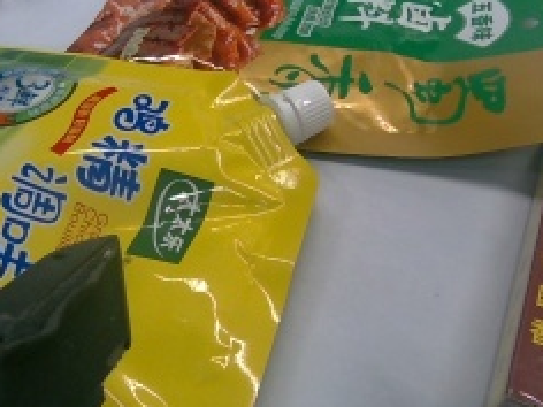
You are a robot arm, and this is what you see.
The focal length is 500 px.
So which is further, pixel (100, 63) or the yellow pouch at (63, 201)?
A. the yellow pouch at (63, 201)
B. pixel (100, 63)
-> B
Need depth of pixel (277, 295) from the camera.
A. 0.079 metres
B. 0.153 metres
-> B
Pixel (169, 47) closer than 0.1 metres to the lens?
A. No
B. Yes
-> A
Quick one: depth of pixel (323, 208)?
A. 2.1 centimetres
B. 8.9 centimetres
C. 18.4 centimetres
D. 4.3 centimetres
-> C
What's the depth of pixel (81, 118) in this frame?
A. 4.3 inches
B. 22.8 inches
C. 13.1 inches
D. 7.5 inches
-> D
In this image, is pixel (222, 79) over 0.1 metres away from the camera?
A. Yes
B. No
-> A
